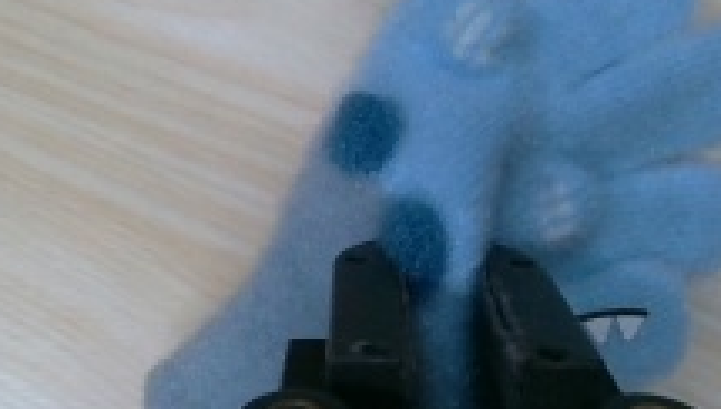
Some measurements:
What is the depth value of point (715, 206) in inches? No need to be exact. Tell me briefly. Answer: In camera coordinates, point (715, 206) has a depth of 4 inches.
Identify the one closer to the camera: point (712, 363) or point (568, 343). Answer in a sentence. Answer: Between point (712, 363) and point (568, 343), the one closer to the camera is point (568, 343).
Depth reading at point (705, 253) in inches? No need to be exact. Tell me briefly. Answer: Point (705, 253) appears at a camera distance of 5 inches.
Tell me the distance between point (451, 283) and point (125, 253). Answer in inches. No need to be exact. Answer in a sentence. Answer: A straight line from point (451, 283) to point (125, 253) would be 3 inches long.
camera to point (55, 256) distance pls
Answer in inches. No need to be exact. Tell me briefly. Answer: The range from the camera to point (55, 256) is 6 inches.
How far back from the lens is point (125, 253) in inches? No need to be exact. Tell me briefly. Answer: Judging by eye, point (125, 253) is 6 inches from the camera.
